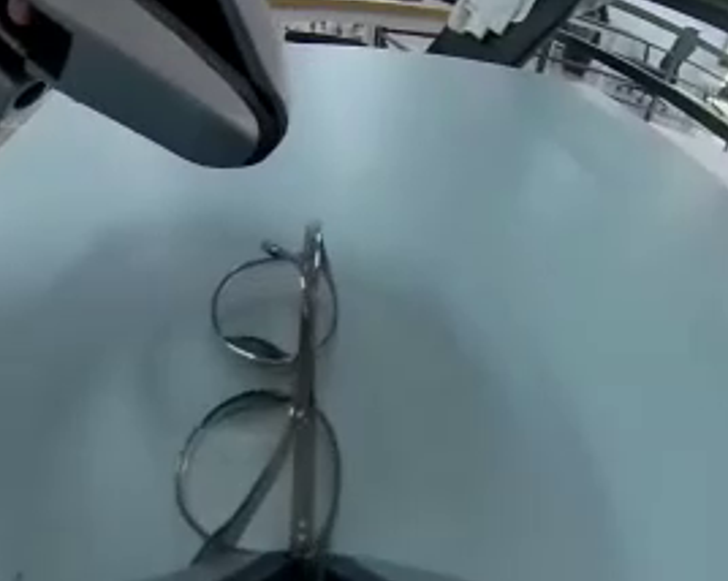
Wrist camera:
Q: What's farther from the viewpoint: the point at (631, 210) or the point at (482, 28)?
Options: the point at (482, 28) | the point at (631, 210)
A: the point at (482, 28)
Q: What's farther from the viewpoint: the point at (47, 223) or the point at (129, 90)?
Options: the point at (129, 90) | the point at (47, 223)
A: the point at (47, 223)
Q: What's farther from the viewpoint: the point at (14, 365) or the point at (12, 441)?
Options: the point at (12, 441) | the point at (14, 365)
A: the point at (14, 365)
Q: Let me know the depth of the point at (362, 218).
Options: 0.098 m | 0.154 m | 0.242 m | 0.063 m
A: 0.242 m
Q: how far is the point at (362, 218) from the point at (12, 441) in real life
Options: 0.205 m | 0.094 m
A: 0.205 m
